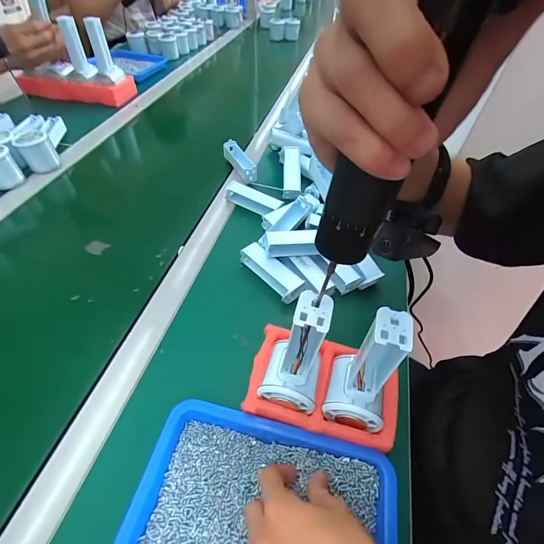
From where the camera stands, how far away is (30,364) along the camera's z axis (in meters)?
0.781

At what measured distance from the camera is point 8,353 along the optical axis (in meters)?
0.747

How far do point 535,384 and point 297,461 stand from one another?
0.727 feet

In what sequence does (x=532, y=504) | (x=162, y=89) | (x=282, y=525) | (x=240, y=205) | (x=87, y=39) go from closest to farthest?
(x=282, y=525) < (x=532, y=504) < (x=240, y=205) < (x=87, y=39) < (x=162, y=89)

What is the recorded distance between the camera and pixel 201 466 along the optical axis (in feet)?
0.964

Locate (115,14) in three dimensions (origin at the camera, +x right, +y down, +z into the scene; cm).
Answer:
(-68.4, -112.3, 137.4)

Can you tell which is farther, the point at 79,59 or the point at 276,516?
the point at 79,59

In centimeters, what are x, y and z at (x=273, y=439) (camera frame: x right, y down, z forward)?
(0.2, 16.5, 31.1)

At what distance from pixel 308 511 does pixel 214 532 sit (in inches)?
4.05

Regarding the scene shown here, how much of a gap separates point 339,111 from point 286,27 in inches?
63.57

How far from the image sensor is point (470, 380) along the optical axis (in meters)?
0.400

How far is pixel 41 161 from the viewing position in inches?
23.26

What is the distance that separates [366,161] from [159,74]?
118.3 centimetres

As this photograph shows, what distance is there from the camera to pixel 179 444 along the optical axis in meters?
0.302

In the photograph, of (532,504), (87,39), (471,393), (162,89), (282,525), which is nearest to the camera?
(282,525)

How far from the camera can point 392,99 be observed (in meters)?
0.110

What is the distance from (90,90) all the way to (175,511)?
3.049 feet

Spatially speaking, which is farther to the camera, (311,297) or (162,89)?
(162,89)

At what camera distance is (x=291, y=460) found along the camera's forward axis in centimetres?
30.1

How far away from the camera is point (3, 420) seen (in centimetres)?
74.8

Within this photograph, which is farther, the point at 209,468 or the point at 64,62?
the point at 64,62

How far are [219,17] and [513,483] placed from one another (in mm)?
1801

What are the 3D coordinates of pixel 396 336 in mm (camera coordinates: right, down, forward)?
(87, 45, 220)
